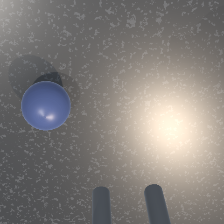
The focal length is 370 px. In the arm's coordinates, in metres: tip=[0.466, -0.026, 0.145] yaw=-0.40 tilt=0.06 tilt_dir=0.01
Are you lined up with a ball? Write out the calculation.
Ball: pixel (45, 105)
Where the gripper would land: (102, 73)
Offset right in the image ≈ -0.046 m
Offset up in the image ≈ -0.009 m
Image right, in the arm's axes = (cos(yaw), sin(yaw)) = (cos(-0.40), sin(-0.40)) = (0.921, -0.389)
Image up, in the arm's axes = (-sin(yaw), cos(yaw)) = (0.389, 0.921)
Move = offset right × image right + offset up × image up = -0.046 × (0.921, -0.389) + (-0.009) × (0.389, 0.921) = (-0.046, 0.010) m
New position = tip + move = (0.466, -0.026) + (-0.046, 0.010) = (0.420, -0.016) m
Distance to move = √((-0.046)² + 0.010²) = 0.047 m
Lined up (within 0.02 m)? 0.047 ≥ 0.02, so no
